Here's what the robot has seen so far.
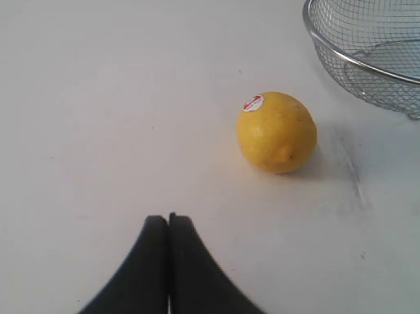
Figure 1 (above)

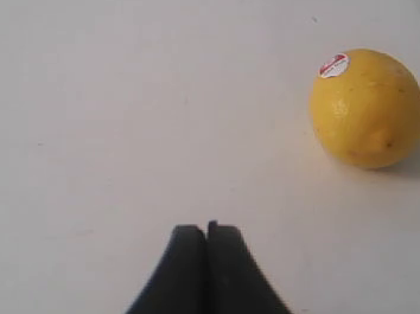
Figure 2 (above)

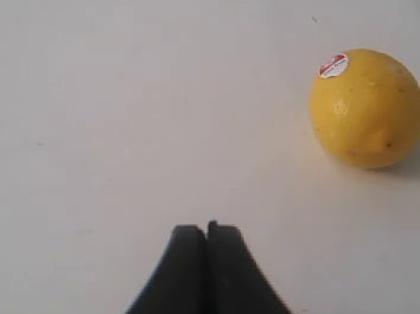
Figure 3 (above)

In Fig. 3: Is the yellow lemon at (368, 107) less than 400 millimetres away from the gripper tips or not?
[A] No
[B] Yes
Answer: B
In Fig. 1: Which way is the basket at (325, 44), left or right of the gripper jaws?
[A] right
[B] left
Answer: A
